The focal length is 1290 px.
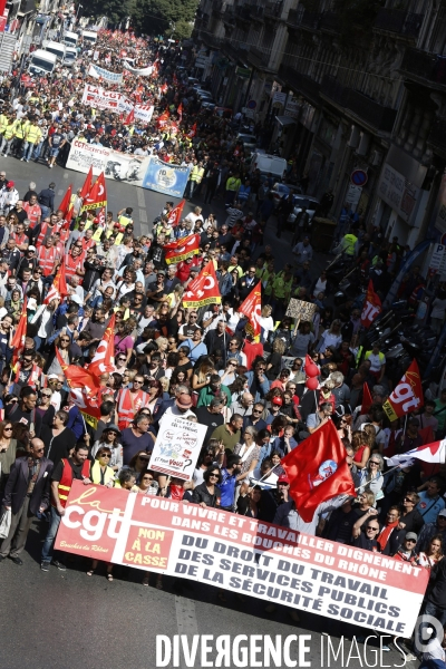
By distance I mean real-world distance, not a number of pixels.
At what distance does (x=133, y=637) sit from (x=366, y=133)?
36.6 meters

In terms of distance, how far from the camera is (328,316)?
77.8ft

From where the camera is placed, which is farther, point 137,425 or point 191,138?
point 191,138

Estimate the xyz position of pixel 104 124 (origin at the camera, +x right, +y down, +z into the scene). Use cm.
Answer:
(-439, -778, 4781)

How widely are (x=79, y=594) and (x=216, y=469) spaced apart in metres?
1.74

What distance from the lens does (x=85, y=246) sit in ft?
70.8

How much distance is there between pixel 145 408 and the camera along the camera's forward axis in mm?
13977

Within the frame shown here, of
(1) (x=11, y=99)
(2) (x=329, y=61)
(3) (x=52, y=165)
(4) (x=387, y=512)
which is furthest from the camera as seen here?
(2) (x=329, y=61)

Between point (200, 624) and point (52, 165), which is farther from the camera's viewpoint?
point (52, 165)

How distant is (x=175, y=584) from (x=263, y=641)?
46.4 inches

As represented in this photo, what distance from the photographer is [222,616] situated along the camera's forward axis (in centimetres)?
1220

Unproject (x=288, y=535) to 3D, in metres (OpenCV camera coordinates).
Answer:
(0.61, 1.88, 12.07)

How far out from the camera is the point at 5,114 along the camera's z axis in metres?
39.2

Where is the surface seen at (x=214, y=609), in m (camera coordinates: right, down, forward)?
(-0.08, 2.62, 12.32)

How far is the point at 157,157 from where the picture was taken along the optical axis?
42500 millimetres

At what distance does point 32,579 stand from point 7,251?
9.22 metres

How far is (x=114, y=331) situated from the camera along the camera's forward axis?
1700 cm

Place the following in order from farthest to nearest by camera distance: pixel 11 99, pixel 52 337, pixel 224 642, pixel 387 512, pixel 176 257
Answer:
1. pixel 11 99
2. pixel 176 257
3. pixel 52 337
4. pixel 387 512
5. pixel 224 642

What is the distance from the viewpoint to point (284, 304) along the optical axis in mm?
24375

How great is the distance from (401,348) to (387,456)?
797cm

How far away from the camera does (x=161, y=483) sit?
12.5m

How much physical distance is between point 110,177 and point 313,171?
16.9 m

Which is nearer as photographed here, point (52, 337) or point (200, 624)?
point (200, 624)
